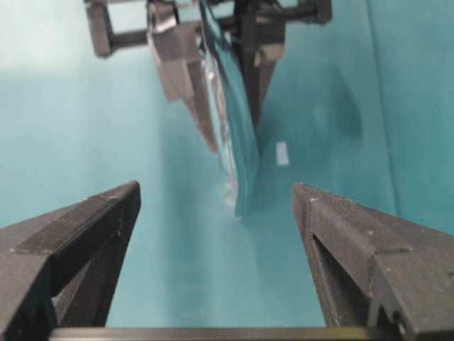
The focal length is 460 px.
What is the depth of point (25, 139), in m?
0.376
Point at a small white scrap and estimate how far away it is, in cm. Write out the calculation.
Location: (281, 145)
Opposite edges: (282, 141), (283, 165)
Span in the image = √((283 - 282)² + (165 - 141)²) = 24 px
Real span ≈ 2.0 cm
Depth = focal length · real span / span in the image = 460 · 2.0 / 24 = 38.3 cm
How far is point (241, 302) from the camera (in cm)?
35.7
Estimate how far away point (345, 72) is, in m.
0.382
